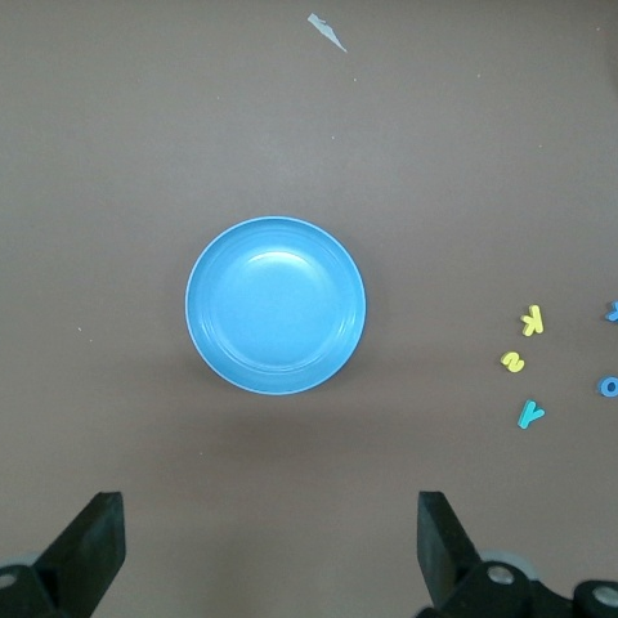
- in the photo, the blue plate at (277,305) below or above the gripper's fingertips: above
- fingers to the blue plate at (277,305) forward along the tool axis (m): 0.405
